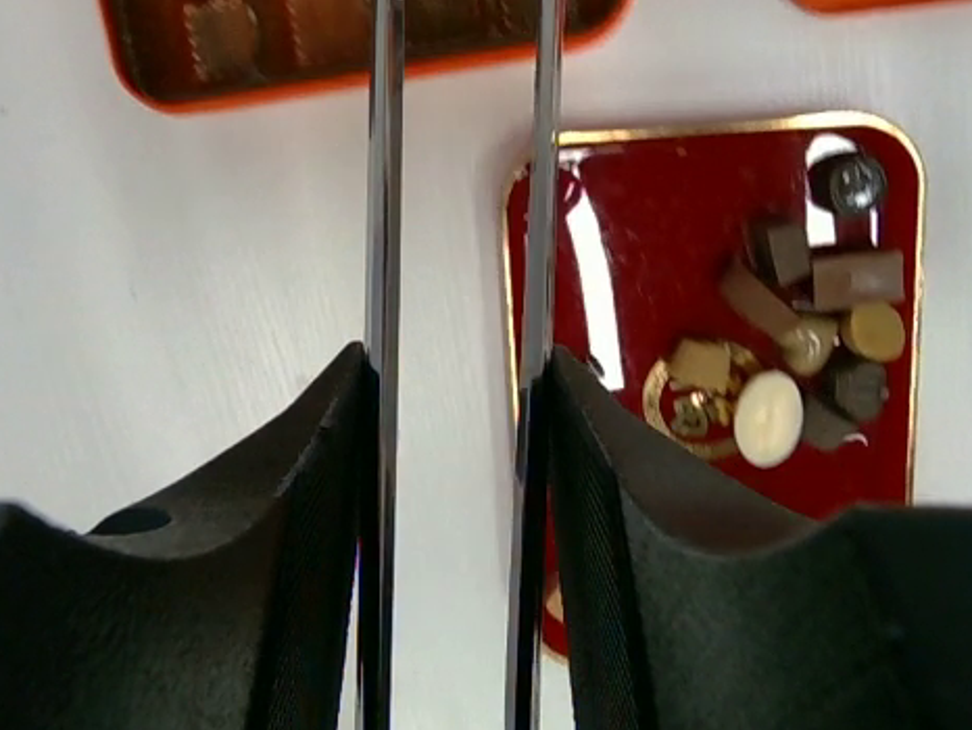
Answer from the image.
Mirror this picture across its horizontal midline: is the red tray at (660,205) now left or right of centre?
Right
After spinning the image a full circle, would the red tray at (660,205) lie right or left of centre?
Right
